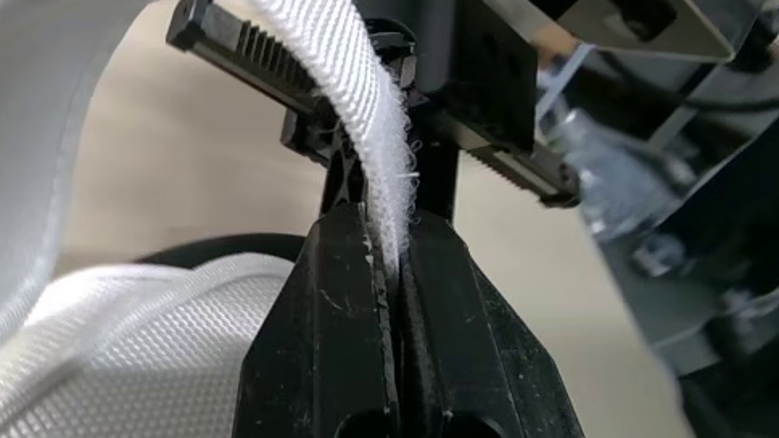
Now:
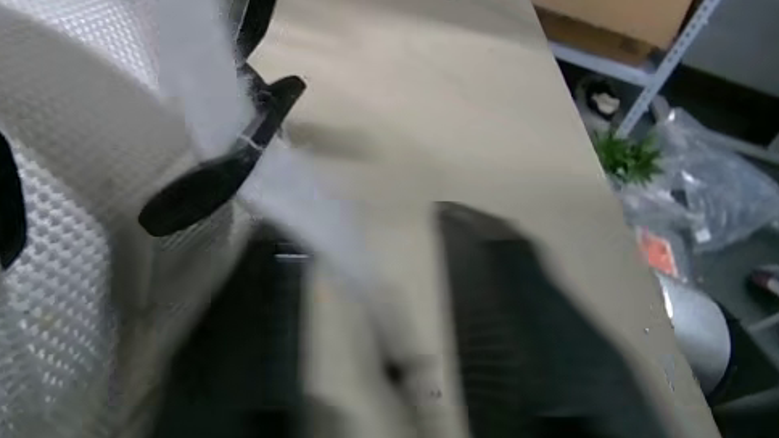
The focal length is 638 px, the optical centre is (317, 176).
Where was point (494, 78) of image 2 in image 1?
[535, 228]
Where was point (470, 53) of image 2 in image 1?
[511, 201]
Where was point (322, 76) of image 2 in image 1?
hidden
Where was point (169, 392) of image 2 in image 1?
on the gripper
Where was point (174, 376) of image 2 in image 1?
on the gripper
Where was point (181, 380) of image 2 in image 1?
on the gripper
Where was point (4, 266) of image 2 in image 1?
on the gripper
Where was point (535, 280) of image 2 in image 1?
on the gripper
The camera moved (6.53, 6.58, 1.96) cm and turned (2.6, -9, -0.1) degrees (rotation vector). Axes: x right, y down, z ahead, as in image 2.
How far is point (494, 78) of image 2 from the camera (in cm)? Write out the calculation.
Same point in image 1: (535, 228)
Lens distortion: small
With the camera's turn undone = (535, 228) rotated by (-2.6, 9, 0.1) degrees = (656, 263)
Shift in y = 263 - 78 = 185 px
Pixels from centre = 263 - 176 = 87 px
Depth = (focal length · move down - pixels from centre · move ahead) / shift = (638 · 6.58 - 87 · 1.96) / 185 = (4198.04 - 170.52) / 185 = 4027.52 / 185 = 21.8 cm
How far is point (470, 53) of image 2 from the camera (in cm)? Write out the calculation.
Same point in image 1: (511, 201)
Lens distortion: small
With the camera's turn undone = (511, 201) rotated by (-2.6, 9, 0.1) degrees = (628, 233)
Shift in y = 233 - 53 = 180 px
Pixels from centre = 233 - 176 = 57 px
Depth = (focal length · move down - pixels from centre · move ahead) / shift = (638 · 6.58 - 57 · 1.96) / 180 = (4198.04 - 111.72) / 180 = 4086.32 / 180 = 22.7 cm
